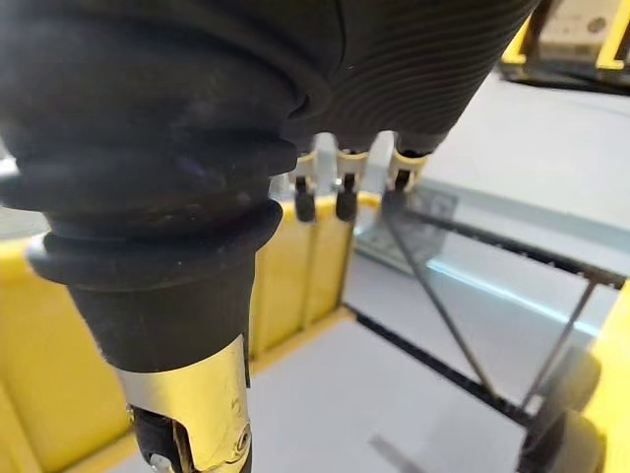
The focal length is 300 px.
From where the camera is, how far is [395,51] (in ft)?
0.20

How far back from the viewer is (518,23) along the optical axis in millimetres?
62

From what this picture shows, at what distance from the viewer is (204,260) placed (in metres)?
0.06

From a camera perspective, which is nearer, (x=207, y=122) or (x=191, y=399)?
(x=207, y=122)

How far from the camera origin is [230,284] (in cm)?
6.6

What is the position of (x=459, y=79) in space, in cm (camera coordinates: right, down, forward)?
(3.6, -4.0, 7.1)

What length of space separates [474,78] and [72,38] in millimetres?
80

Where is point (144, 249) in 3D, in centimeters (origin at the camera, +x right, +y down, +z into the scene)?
(-2.9, 0.0, 5.3)

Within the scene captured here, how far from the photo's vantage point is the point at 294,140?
0.311 feet

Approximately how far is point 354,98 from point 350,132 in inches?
0.63

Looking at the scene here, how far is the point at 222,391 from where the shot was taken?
0.256 ft

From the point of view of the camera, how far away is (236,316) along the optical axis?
7.2cm

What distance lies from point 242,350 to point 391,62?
7.8cm

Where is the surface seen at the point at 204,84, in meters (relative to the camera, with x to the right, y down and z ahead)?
(-0.016, -0.025, 0.046)

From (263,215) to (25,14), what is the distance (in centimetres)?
5.1

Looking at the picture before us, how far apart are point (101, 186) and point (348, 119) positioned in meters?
0.06

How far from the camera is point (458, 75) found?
69mm

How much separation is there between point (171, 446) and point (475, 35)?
0.12 meters

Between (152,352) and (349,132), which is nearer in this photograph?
(152,352)

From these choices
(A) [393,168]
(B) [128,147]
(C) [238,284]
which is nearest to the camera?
(B) [128,147]

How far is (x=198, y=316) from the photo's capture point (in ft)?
0.22

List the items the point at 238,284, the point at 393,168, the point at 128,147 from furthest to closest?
the point at 393,168 > the point at 238,284 > the point at 128,147
